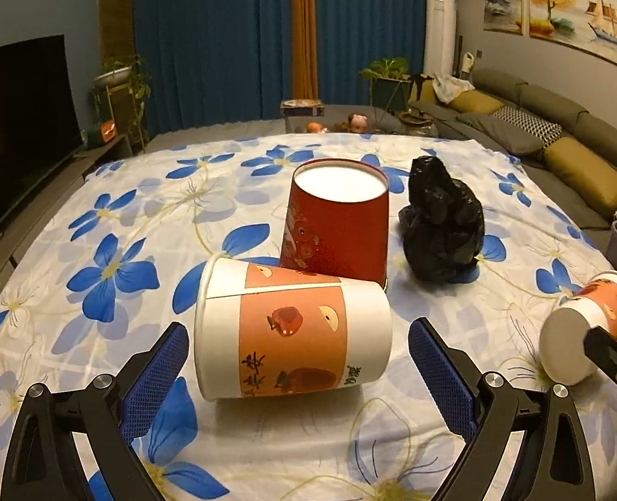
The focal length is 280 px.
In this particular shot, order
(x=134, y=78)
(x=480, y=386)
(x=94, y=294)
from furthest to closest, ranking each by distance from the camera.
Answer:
1. (x=134, y=78)
2. (x=94, y=294)
3. (x=480, y=386)

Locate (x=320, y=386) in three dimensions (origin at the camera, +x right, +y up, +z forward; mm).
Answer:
(5, -60, 111)

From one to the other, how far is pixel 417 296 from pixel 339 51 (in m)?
3.17

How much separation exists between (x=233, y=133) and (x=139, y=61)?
1223 mm

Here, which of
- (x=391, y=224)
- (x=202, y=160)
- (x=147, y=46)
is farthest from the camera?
(x=147, y=46)

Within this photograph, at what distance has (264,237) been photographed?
9.31 inches

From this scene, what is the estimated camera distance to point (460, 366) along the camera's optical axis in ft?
0.24

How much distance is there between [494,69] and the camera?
179.1cm

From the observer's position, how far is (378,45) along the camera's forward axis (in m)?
2.40

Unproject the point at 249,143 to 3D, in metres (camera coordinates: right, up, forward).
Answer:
(-0.094, 0.172, 0.416)

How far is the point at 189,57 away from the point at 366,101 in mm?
2081

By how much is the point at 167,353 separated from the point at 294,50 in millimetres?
3171

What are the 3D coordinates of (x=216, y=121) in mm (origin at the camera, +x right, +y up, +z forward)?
(-1041, 1476, 2778)

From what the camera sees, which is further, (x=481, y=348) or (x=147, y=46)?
(x=147, y=46)

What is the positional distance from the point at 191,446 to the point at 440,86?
2872 mm

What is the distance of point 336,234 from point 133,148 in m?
2.32

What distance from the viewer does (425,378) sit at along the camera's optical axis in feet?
0.31

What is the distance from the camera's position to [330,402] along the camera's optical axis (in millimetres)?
131

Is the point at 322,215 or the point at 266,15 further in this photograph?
the point at 266,15

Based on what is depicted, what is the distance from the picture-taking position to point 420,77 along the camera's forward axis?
2.14 metres

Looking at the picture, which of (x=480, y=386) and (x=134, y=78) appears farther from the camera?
(x=134, y=78)

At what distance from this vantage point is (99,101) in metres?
1.39

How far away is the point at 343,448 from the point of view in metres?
0.11
